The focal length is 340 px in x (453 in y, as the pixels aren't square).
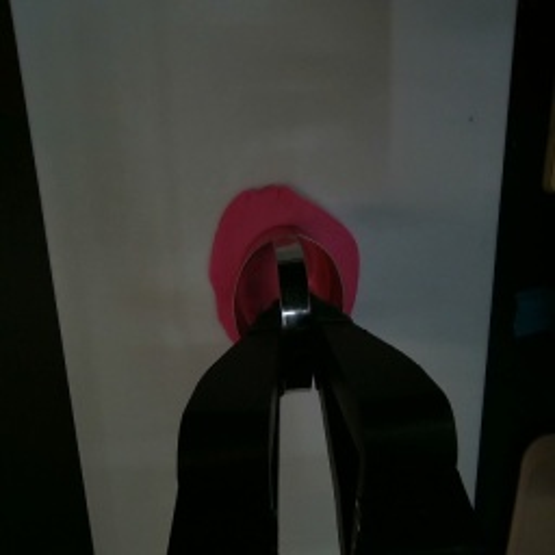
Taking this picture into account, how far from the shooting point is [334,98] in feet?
0.665

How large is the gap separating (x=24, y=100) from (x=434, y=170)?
0.245 metres

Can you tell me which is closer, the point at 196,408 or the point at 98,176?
the point at 196,408

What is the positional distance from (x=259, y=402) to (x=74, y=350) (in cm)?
18.3

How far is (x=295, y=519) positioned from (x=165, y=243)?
18.0 cm

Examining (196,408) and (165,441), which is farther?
(165,441)

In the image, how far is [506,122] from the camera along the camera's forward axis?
213 mm

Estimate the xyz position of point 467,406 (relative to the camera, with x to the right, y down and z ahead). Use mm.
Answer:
(141, 71, 248)

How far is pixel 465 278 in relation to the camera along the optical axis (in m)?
0.230

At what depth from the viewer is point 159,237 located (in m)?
0.209

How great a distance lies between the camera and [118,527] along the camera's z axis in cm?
24.4

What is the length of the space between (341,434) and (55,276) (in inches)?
7.39

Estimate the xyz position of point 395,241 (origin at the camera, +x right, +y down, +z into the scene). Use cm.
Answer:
(7.9, -1.8, 22.2)

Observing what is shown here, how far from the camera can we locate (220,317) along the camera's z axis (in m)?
0.221

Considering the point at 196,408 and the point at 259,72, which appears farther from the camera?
the point at 259,72

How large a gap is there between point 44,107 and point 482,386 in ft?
1.040

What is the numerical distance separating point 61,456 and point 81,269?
0.101 m

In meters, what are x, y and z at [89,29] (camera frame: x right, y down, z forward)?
(-0.102, -0.103, 0.185)

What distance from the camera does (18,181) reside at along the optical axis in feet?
0.646

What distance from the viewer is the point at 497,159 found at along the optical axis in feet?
0.712

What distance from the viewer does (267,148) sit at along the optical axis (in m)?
0.205
